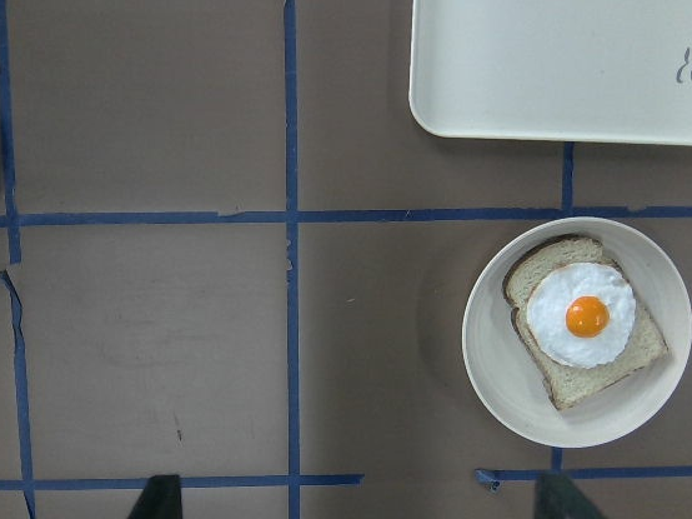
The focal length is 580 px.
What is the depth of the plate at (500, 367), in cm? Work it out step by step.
True size ≈ 20.0 cm
Opposite edges: (577, 218), (577, 447)
Size in the image = 447 - 218 = 229 px
Distance from the camera = focal length · true size / size in the image = 580 · 20.0 / 229 = 50.7 cm
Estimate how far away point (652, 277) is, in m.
0.501
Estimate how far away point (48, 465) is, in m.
0.524
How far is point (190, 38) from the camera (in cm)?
48.8
